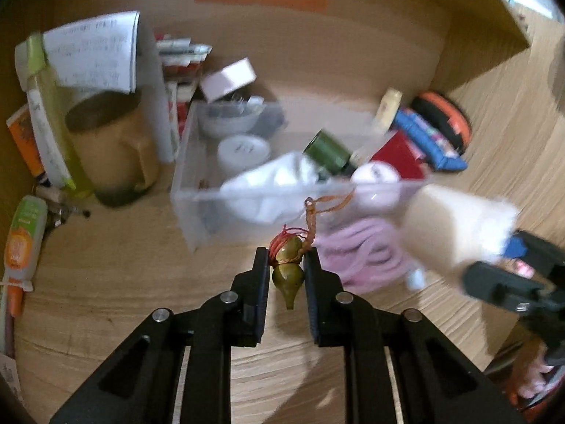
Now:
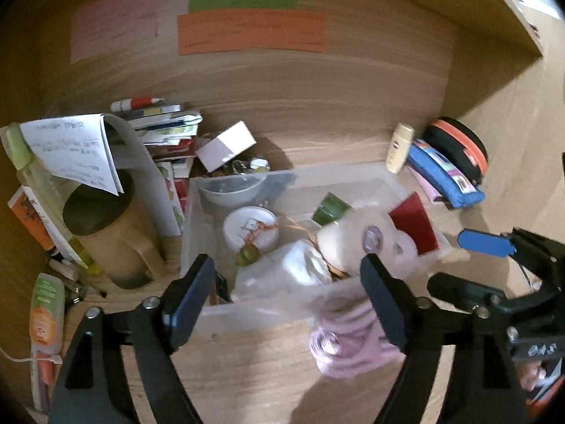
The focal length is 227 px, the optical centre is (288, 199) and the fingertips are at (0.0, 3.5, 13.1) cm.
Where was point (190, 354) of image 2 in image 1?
[171, 269]
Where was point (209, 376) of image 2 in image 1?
[187, 293]
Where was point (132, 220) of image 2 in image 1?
[136, 121]
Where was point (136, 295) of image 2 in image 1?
[120, 214]
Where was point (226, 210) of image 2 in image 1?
[220, 138]
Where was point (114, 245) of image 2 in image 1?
[113, 145]
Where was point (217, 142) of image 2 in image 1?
[220, 75]
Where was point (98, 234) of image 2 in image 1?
[100, 131]
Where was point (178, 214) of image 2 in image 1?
[174, 139]
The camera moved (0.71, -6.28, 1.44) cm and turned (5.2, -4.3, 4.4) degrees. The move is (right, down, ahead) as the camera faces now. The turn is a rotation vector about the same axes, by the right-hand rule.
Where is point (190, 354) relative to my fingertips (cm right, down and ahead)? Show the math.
Same point in image 1: (171, 269)
Lens distortion: too large to triangulate
Estimated depth ≈ 16.4 cm
Right of the camera ≈ -9.5 cm
Down from the camera ≈ 14.9 cm
Offset = (right, down, depth) - fingertips = (-9.5, 14.9, 16.4) - (0.0, 3.5, 13.1) = (-9.5, 11.4, 3.3) cm
Between the fingers? no
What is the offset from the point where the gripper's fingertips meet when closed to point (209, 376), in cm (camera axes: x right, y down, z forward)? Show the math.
Same point in image 1: (187, 293)
Lens distortion: too large to triangulate
Estimated depth ≈ 15.1 cm
Right of the camera ≈ -7.3 cm
Down from the camera ≈ 16.3 cm
Offset = (right, down, depth) - fingertips = (-7.3, 16.3, 15.1) - (0.0, 3.5, 13.1) = (-7.3, 12.8, 2.0) cm
Between the fingers? no
